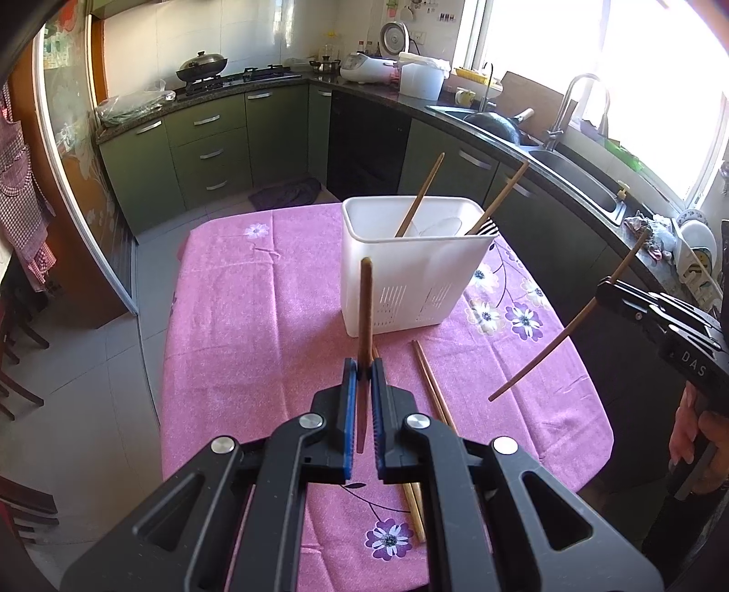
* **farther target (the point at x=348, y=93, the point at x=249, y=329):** the point at x=348, y=93
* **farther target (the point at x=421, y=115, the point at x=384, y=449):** the point at x=421, y=115
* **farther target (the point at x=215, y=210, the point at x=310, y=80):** the point at x=215, y=210
